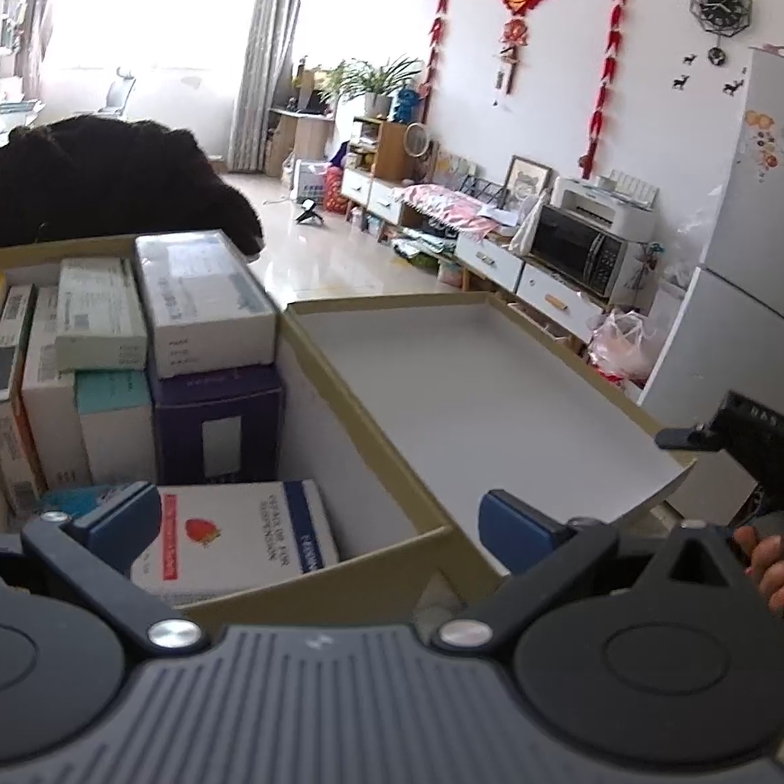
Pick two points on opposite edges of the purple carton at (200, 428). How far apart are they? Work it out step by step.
Real size ≈ 6.7 cm
Edge pixels: (155, 433), (282, 421)
Size in the image = √((282 - 155)² + (433 - 421)²) = 128 px
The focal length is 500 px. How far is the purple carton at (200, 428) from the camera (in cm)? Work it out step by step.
Depth = focal length × real size / size in the image = 500 × 6.7 / 128 = 26.2 cm
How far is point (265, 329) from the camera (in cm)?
25.5
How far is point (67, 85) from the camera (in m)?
3.454
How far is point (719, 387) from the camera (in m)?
1.128
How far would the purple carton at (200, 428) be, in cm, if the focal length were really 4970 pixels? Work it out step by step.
Depth = focal length × real size / size in the image = 4970 × 6.7 / 128 = 260.1 cm
